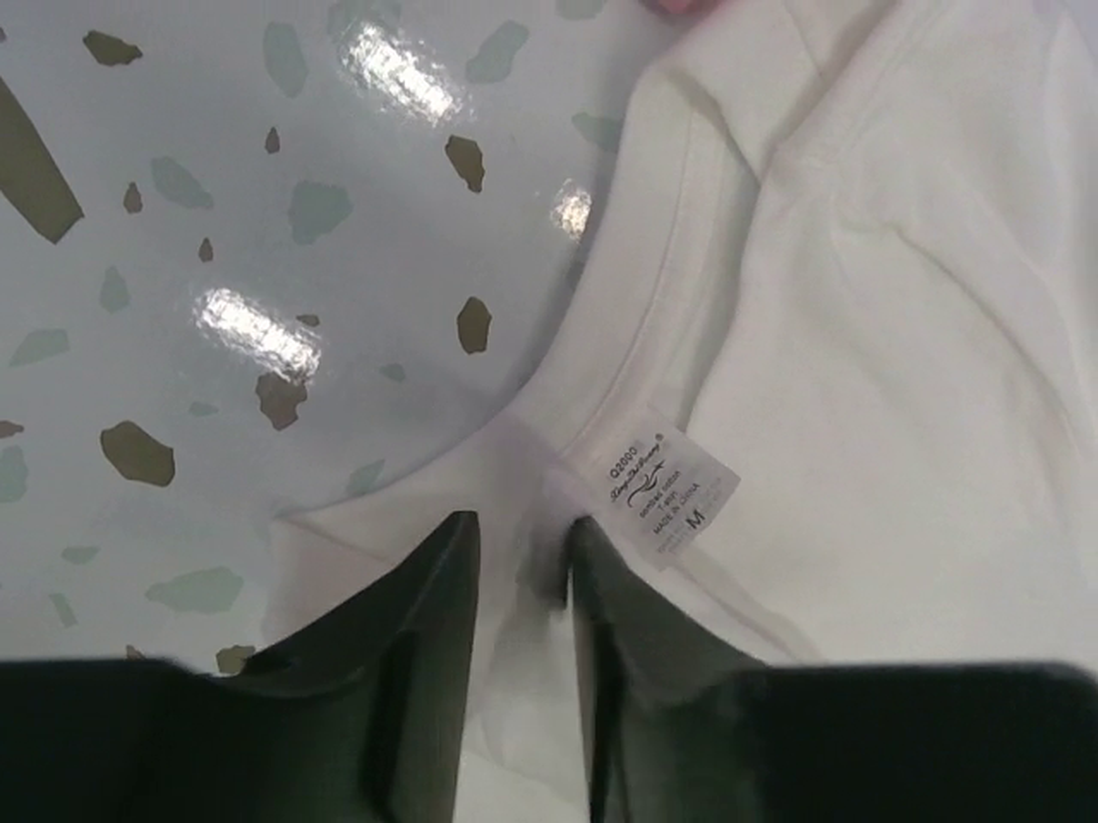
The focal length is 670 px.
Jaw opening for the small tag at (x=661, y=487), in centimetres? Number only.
3
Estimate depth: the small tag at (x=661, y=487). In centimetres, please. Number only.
18
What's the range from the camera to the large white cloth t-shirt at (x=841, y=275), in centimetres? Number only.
17
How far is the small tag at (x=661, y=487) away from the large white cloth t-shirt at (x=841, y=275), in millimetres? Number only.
72
